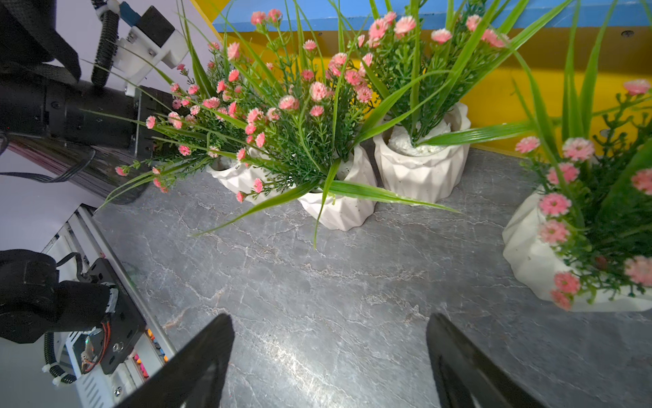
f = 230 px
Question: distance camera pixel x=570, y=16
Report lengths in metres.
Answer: 0.136 m

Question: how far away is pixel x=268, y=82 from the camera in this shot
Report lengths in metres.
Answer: 0.168 m

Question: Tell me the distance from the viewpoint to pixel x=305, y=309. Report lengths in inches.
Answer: 10.2 in

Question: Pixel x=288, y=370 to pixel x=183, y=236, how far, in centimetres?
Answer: 26.5 cm

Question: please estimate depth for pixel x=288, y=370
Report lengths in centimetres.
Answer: 24.1 cm

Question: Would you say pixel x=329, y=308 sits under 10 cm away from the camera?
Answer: nope

